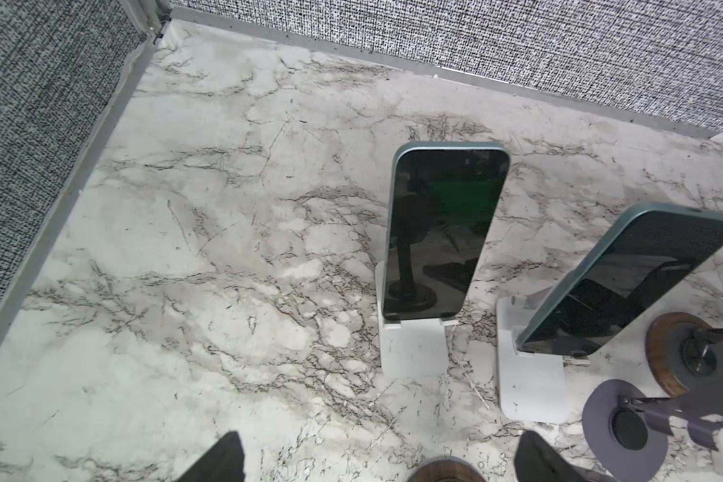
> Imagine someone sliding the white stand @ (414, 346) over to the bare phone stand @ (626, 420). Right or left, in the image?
right
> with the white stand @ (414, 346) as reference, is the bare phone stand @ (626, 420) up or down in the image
down
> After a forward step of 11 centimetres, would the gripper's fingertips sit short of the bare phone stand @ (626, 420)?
Yes
